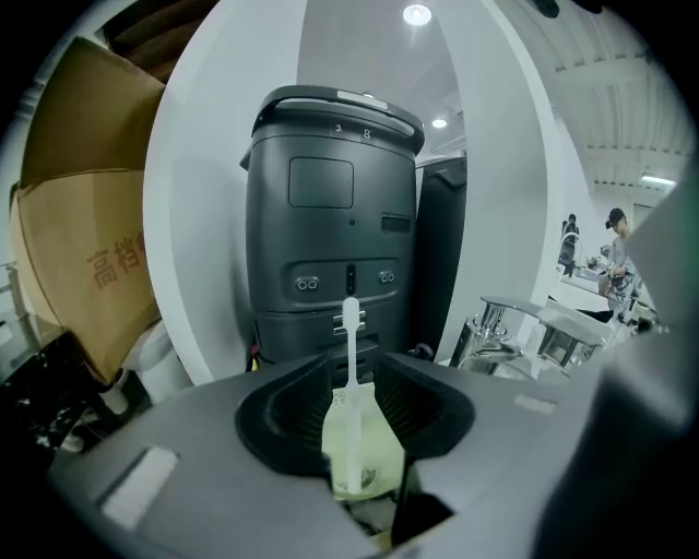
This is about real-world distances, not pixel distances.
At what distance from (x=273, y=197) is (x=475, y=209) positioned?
1.770 ft

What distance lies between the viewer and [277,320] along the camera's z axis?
16.27 inches

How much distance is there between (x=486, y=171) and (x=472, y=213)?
4.94 inches

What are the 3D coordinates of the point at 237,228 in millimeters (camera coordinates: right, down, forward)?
(-474, -206, 597)

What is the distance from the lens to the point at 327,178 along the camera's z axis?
35.2 cm

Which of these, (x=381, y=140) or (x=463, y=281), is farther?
(x=463, y=281)

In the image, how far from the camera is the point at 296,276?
39.5 centimetres

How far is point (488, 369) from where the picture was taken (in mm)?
104

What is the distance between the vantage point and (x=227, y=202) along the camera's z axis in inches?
19.34

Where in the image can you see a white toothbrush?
(351, 347)

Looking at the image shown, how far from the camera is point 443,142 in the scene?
12.126ft

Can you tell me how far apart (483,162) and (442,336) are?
0.581m

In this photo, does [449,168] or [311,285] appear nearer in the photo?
[311,285]

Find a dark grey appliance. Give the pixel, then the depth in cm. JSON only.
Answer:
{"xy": [334, 217], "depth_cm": 38.3}

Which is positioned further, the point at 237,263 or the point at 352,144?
the point at 237,263

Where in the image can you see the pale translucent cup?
[371, 450]

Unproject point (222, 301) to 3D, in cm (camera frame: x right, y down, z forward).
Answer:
(-43.2, 8.1, 47.0)

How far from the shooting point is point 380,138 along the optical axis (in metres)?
0.367

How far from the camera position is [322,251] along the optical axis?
0.396 metres

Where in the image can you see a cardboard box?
[82,262]

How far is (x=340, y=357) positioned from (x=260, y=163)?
1.866 feet
